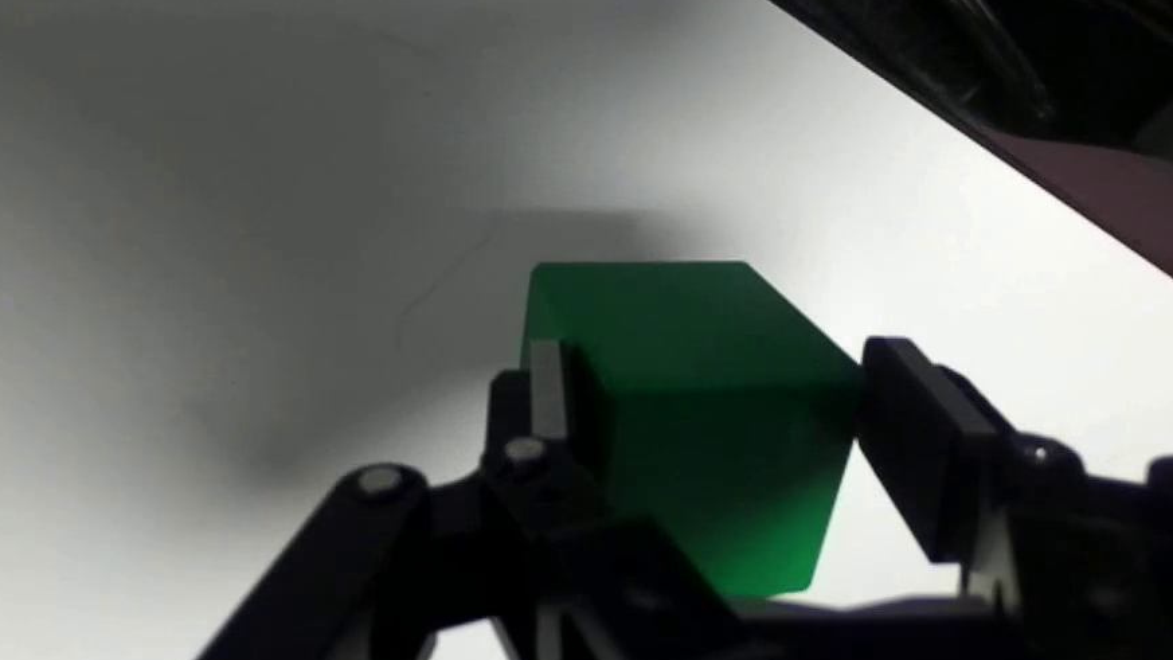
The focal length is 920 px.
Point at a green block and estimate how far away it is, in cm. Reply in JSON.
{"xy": [715, 385], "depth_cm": 15.5}
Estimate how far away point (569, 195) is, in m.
0.252
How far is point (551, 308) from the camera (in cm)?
18.2
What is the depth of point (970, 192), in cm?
28.1
